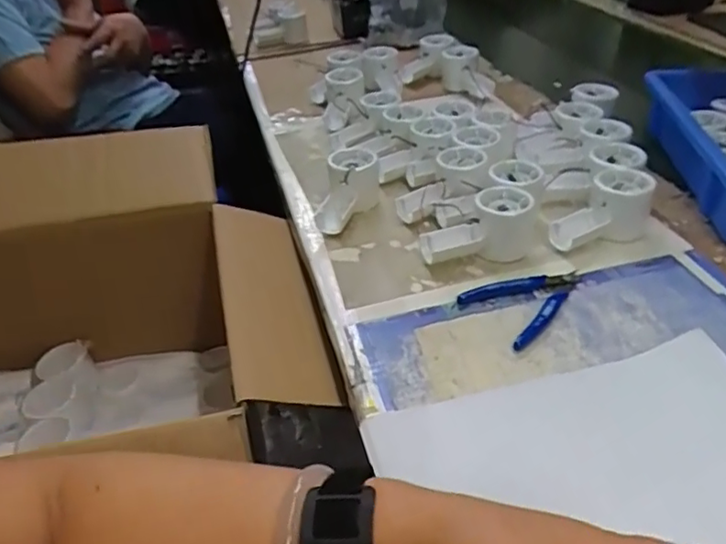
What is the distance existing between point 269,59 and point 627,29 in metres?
0.804

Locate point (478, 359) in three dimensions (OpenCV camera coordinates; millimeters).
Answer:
(96, 73, 491)

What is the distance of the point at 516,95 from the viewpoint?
0.987m

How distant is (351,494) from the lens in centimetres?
29.2

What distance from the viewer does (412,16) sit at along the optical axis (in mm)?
1161

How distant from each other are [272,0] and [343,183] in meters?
0.808

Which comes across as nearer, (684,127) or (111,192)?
(684,127)

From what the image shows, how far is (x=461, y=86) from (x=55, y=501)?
0.824 meters

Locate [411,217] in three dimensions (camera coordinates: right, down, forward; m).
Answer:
(0.053, -0.060, 0.647)

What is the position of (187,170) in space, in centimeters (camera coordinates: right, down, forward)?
(-24.8, -14.3, 82.7)

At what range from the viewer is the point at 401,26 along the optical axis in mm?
1162

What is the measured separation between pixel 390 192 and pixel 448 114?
0.153 metres

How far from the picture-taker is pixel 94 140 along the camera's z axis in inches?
28.61

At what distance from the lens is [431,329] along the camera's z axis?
20.56 inches

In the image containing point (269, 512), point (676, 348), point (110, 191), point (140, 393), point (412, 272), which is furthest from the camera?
point (110, 191)

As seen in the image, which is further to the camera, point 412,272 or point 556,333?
point 412,272

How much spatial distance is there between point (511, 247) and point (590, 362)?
5.90 inches

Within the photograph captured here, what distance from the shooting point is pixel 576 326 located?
51.3 cm

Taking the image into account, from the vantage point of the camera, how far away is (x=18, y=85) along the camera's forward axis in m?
0.936

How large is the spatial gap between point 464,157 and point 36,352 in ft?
1.874

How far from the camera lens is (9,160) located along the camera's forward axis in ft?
2.421

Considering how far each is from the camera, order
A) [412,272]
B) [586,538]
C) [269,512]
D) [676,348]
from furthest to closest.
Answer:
1. [412,272]
2. [676,348]
3. [269,512]
4. [586,538]

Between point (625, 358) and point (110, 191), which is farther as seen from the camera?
point (110, 191)
